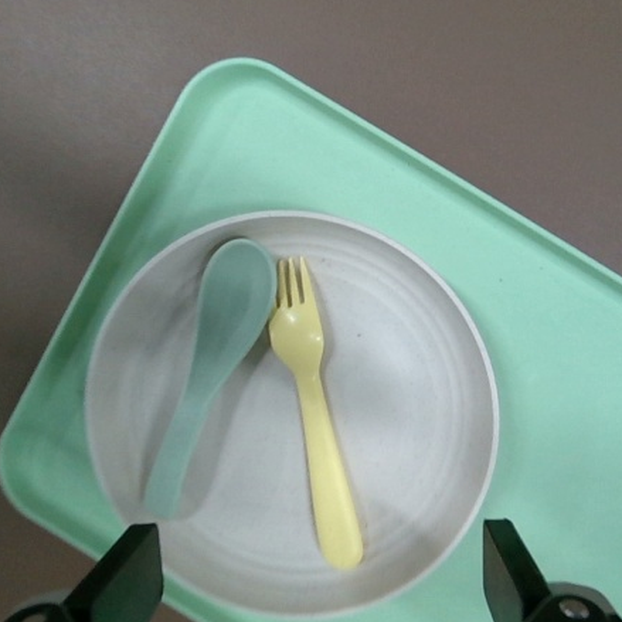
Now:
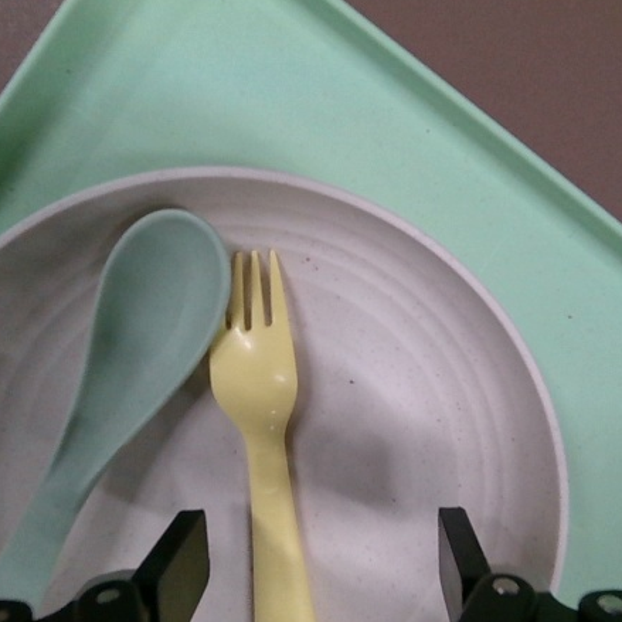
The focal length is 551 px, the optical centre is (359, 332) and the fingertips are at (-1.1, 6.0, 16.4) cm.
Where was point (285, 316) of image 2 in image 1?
[312, 297]
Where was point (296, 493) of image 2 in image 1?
[330, 408]
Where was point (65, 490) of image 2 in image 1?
[193, 412]
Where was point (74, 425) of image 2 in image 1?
[194, 372]
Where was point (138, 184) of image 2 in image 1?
[216, 228]
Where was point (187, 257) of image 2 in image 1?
[250, 266]
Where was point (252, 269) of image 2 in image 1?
[290, 270]
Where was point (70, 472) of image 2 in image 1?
[194, 400]
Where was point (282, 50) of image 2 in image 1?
[296, 130]
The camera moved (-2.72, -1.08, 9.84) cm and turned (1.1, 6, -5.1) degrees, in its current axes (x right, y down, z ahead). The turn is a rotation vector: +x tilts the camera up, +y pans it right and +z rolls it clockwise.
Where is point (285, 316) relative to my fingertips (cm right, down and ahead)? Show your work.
In image 1: (312, 297)
Lens distortion: small
Without the rotation = (312, 297) rotated by (-1.1, -6, 5.1) degrees = (256, 300)
Disparity in x = 256 - 285 = -29 px
Pixels from centre = 256 - 359 = -103 px
Depth = (focal length · move right - pixels from centre · move ahead) / disparity = (551 · (-2.72) - (-103) · 9.84) / (-29) = (-1498.72 - (-1013.52)) / (-29) = -485.2 / (-29) = 16.7 cm
Right of the camera = (x - centre x) · depth / focal length = (285 - 359) · 16.7 / 551 = -2.2 cm
Down from the camera = (y - centre y) · depth / focal length = (316 - 332) · 16.7 / 551 = -0.5 cm
Offset = (right, down, depth) - fingertips = (-2.2, -0.5, 16.7) - (-1.1, 6.0, 16.4) = (-1.1, -6.5, 0.3) cm
If I closed now, would that point be between the fingertips? no
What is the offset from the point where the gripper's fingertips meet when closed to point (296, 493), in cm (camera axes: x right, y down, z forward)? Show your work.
In image 1: (330, 408)
Lens distortion: small
Without the rotation = (330, 408) rotated by (-1.1, -6, 5.1) degrees = (264, 414)
Disparity in y = 414 - 493 = -79 px
Pixels from centre = 414 - 332 = 82 px
Depth = (focal length · move down - pixels from centre · move ahead) / disparity = (551 · (-1.08) - 82 · 9.84) / (-79) = (-595.08 - 806.88) / (-79) = -1401.96 / (-79) = 17.7 cm
Right of the camera = (x - centre x) · depth / focal length = (296 - 359) · 17.7 / 551 = -2.0 cm
Down from the camera = (y - centre y) · depth / focal length = (493 - 332) · 17.7 / 551 = 5.2 cm
Offset = (right, down, depth) - fingertips = (-2.0, 5.2, 17.7) - (-1.1, 6.0, 16.4) = (-0.9, -0.8, 1.3) cm
If I closed now, would that point be between the fingertips? maybe
